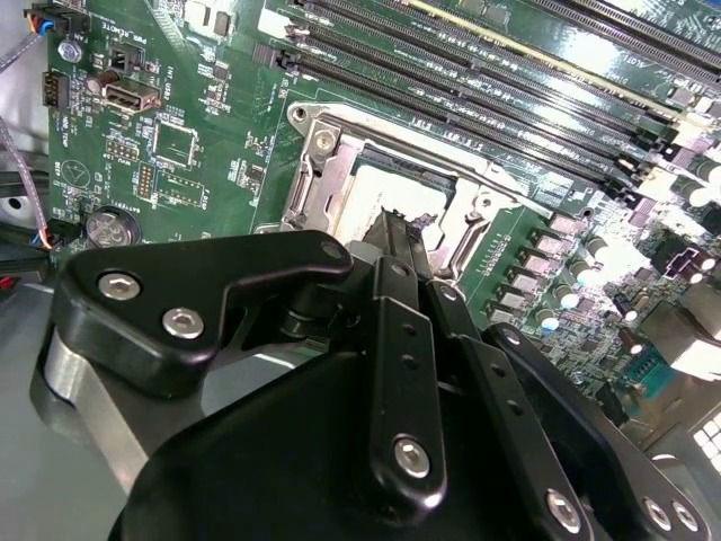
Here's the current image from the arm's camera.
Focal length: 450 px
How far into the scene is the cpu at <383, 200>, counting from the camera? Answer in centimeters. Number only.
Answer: 18.2
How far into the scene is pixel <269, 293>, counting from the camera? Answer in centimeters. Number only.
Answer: 9.9
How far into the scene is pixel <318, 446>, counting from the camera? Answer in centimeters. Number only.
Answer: 6.7
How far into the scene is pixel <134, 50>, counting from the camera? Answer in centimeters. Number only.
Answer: 16.2
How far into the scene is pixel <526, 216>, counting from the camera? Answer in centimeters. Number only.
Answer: 19.0
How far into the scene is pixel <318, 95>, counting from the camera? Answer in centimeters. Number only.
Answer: 16.9
